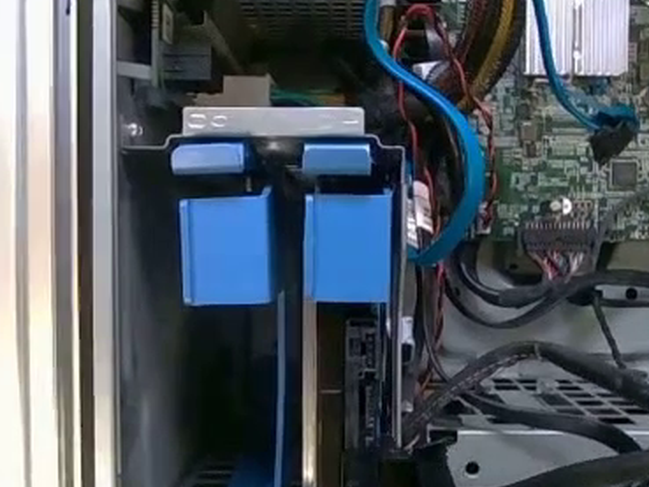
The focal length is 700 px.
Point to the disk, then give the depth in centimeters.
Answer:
(368, 378), 17.5 centimeters

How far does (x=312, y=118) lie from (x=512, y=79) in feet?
0.535

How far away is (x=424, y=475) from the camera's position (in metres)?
0.135

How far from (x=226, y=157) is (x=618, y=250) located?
0.704ft

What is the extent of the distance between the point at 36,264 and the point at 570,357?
24.8 cm

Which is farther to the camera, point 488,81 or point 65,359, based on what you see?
point 65,359

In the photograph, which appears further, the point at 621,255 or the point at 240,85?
the point at 621,255

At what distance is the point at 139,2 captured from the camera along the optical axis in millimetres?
186

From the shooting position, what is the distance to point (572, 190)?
0.996 ft

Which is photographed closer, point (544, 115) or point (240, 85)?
point (240, 85)

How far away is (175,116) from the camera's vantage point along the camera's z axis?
0.628 ft

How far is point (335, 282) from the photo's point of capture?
0.170 m

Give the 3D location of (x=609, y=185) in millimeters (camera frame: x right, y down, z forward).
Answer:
(125, -25, 303)

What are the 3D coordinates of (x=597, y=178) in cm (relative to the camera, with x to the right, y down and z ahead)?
(11.9, -2.8, 30.3)

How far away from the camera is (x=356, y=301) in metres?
0.175

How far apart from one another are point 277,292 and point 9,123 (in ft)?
0.689

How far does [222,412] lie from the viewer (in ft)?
0.952

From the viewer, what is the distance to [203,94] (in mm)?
200

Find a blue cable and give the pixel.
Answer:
(472, 164)
